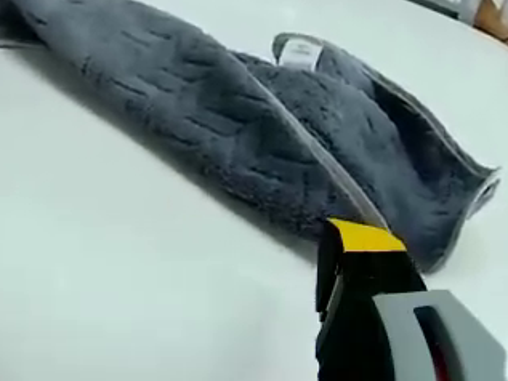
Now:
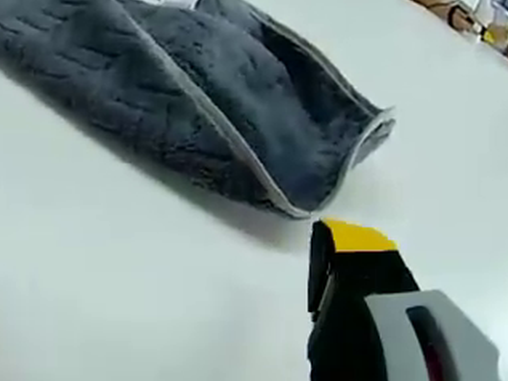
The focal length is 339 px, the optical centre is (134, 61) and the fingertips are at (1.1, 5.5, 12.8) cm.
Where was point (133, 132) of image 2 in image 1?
[270, 203]
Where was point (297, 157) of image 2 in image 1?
[410, 219]
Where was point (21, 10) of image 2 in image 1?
[142, 68]
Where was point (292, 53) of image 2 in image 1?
[402, 111]
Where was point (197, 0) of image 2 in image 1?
[317, 60]
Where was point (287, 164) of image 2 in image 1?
[403, 226]
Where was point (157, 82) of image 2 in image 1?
[293, 151]
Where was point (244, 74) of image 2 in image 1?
[363, 136]
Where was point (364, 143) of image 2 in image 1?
[474, 205]
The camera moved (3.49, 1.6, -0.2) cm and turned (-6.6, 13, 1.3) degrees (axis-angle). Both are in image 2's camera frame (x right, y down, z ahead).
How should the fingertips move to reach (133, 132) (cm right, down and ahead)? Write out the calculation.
Same point in image 1: (270, 203)
Lens distortion: too large to triangulate
Estimated depth ≈ 18.1 cm
Right of the camera = (x - centre x) * depth / focal length = (133 - 134) * 18.1 / 339 = -0.1 cm
Down from the camera = (y - centre y) * depth / focal length = (132 - 61) * 18.1 / 339 = 3.8 cm
Offset = (right, down, depth) - fingertips = (-0.1, 3.8, 18.1) - (1.1, 5.5, 12.8) = (-1.2, -1.7, 5.3) cm
Is that point where the fingertips would close? no
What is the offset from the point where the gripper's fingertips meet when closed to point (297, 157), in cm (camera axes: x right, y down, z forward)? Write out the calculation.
Same point in image 1: (410, 219)
Lens distortion: too large to triangulate
Estimated depth ≈ 18.8 cm
Right of the camera ≈ 10.2 cm
Down from the camera ≈ 6.0 cm
Offset = (right, down, depth) - fingertips = (10.2, 6.0, 18.8) - (1.1, 5.5, 12.8) = (9.1, 0.5, 6.0) cm
Is that point where the fingertips would close? no
